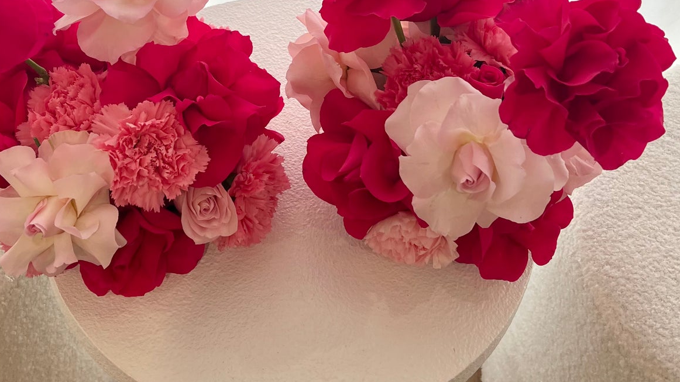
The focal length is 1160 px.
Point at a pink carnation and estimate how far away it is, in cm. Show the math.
Position in the image: (148, 152)
Opposite edges: (110, 105), (181, 192)
Apparent size = √((181 − 110)² + (192 − 105)²) = 112 px
Real size ≈ 8.1 cm
Depth = focal length × real size ÷ apparent size = 1160 × 8.1 ÷ 112 = 83.9 cm
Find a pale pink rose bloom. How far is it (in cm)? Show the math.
Position in the image: (466, 159)
Opposite edges: (401, 104), (536, 216)
Apparent size = √((536 − 401)² + (216 − 104)²) = 175 px
Real size ≈ 12.2 cm
Depth = focal length × real size ÷ apparent size = 1160 × 12.2 ÷ 175 = 80.9 cm
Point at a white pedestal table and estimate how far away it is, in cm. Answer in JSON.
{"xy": [292, 336], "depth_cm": 93.5}
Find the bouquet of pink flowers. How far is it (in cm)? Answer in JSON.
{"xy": [89, 103], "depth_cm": 86.2}
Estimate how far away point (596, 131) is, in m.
0.749
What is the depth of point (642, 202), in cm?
105.0
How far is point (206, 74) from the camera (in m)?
0.864
